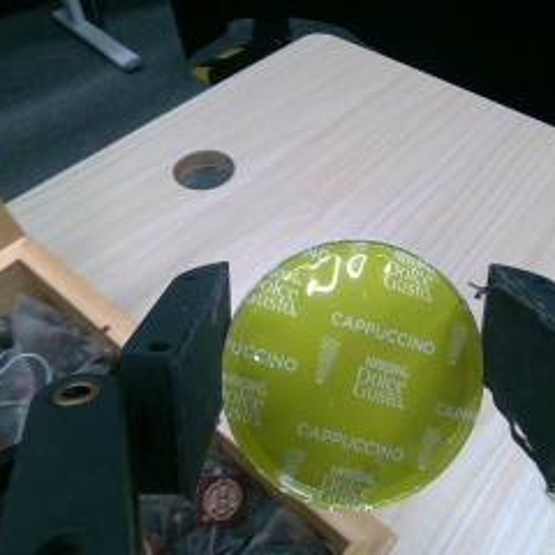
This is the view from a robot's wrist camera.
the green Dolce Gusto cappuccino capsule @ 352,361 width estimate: 5 centimeters.
